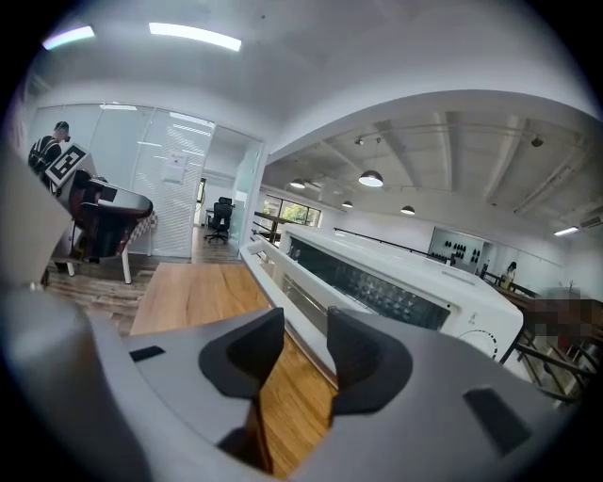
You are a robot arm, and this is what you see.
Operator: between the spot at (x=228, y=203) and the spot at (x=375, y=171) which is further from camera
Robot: The spot at (x=228, y=203)
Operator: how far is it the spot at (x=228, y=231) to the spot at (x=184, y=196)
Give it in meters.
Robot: 1.67 meters
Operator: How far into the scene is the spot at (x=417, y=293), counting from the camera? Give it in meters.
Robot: 0.13 meters
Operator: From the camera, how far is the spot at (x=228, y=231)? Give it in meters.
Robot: 3.46 meters
